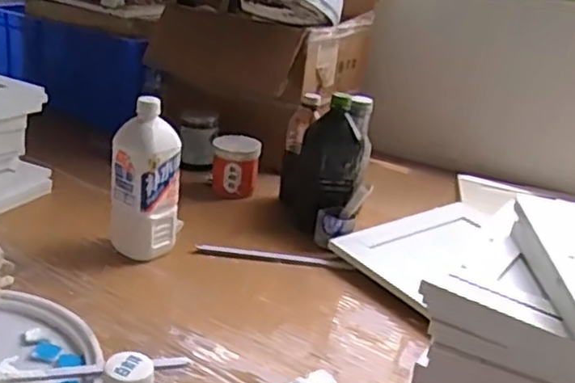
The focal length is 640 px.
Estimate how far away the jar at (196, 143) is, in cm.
120.2
